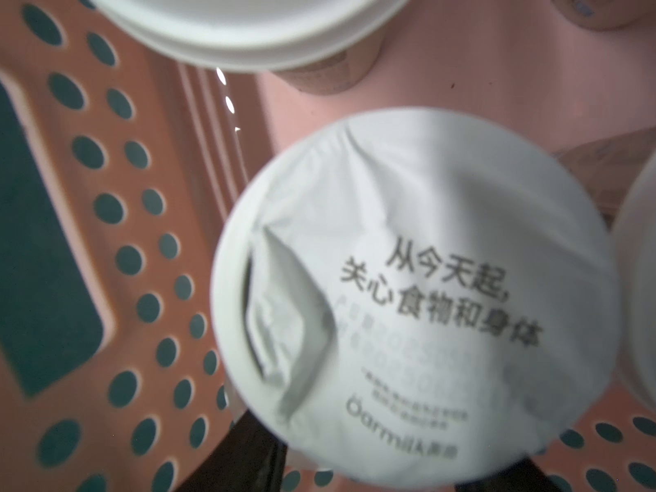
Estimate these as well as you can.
1. Tell which is farther away: the spot at pixel (x=180, y=30) or the spot at pixel (x=522, y=59). Reply in plain English.
Of the spot at pixel (x=180, y=30) and the spot at pixel (x=522, y=59), the one with the larger depth is the spot at pixel (x=522, y=59).
2. Tell which is farther away: the spot at pixel (x=272, y=458) or the spot at pixel (x=617, y=445). Reply in plain English.
Of the spot at pixel (x=272, y=458) and the spot at pixel (x=617, y=445), the one with the larger depth is the spot at pixel (x=617, y=445).
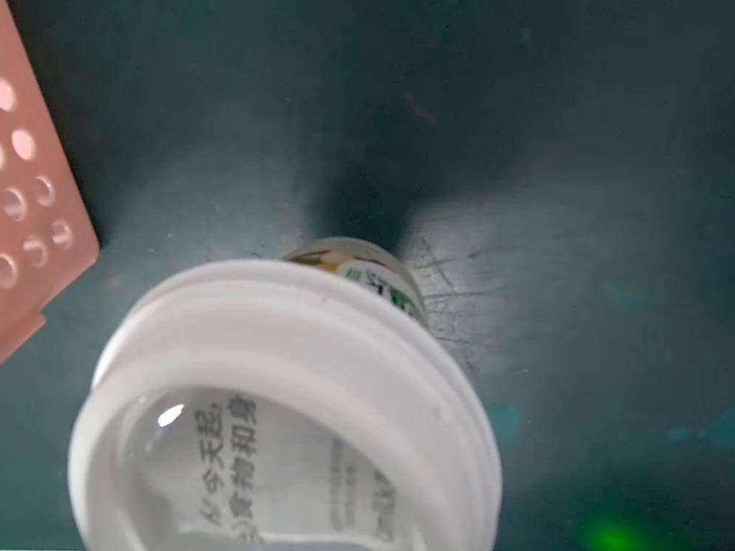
3. Tell which is farther away: the spot at pixel (x=379, y=211) or the spot at pixel (x=578, y=442). Reply in plain English.
Of the spot at pixel (x=379, y=211) and the spot at pixel (x=578, y=442), the one with the larger depth is the spot at pixel (x=578, y=442).
4. Tell which is farther away: the spot at pixel (x=34, y=354) or the spot at pixel (x=272, y=144). Reply in plain English.
Of the spot at pixel (x=34, y=354) and the spot at pixel (x=272, y=144), the one with the larger depth is the spot at pixel (x=34, y=354).
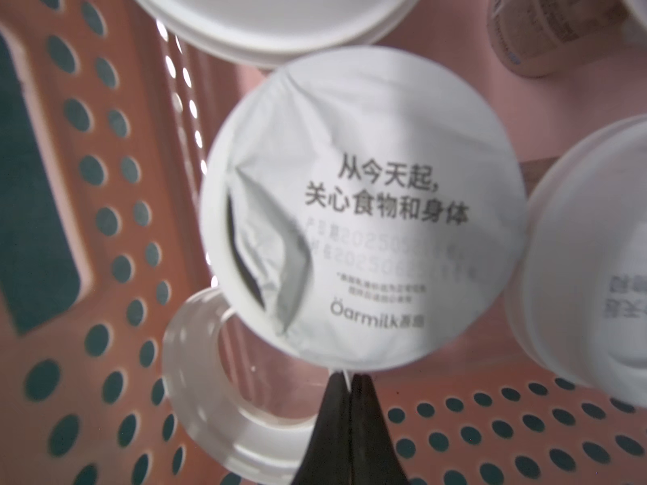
5. Tell which is farther away: the spot at pixel (x=310, y=424) or the spot at pixel (x=455, y=158). Reply in plain English.
Of the spot at pixel (x=310, y=424) and the spot at pixel (x=455, y=158), the one with the larger depth is the spot at pixel (x=310, y=424).
6. Tell which is farther away: the spot at pixel (x=483, y=415) or the spot at pixel (x=443, y=340). Reply in plain English.
Of the spot at pixel (x=483, y=415) and the spot at pixel (x=443, y=340), the one with the larger depth is the spot at pixel (x=483, y=415).
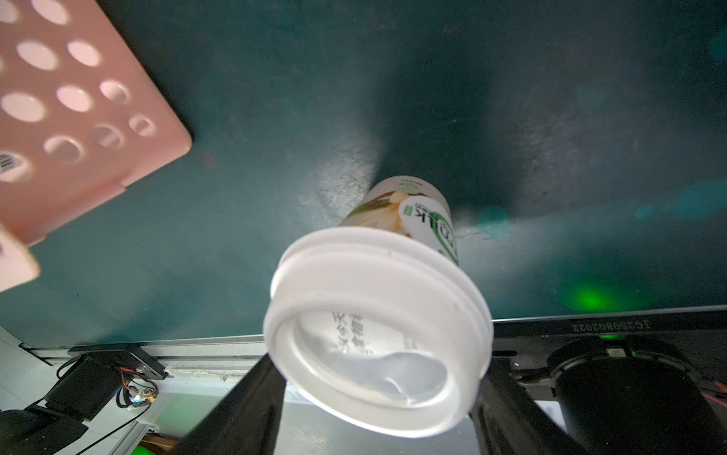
7. Tell which is farther away: the spot at pixel (x=162, y=368) or the spot at pixel (x=265, y=264). Reply in plain English.
Of the spot at pixel (x=162, y=368) and the spot at pixel (x=265, y=264), the one with the larger depth is the spot at pixel (x=162, y=368).
8. Tell which is farther away: the spot at pixel (x=468, y=418) or the spot at pixel (x=241, y=420). Reply in plain English.
Of the spot at pixel (x=468, y=418) and the spot at pixel (x=241, y=420), the one with the larger depth is the spot at pixel (x=468, y=418).
